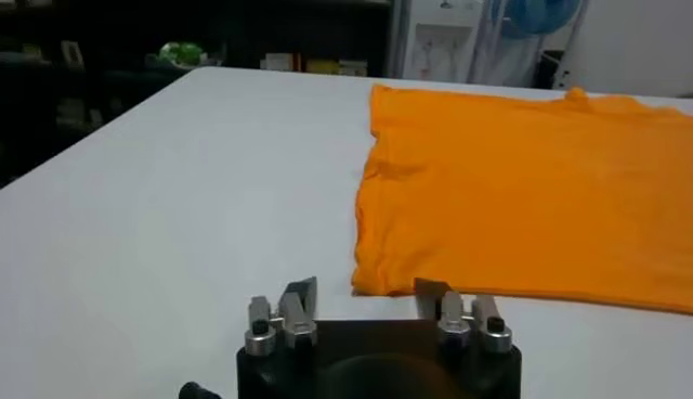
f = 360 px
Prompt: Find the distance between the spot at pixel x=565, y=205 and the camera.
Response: 324 mm.

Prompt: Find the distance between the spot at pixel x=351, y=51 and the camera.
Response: 1865 mm.

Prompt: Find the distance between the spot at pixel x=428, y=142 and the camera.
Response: 422 mm.

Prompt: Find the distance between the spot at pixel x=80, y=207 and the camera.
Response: 288 mm.

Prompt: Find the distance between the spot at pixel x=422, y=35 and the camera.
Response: 1498 mm.

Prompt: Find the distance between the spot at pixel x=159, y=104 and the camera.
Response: 490 mm.

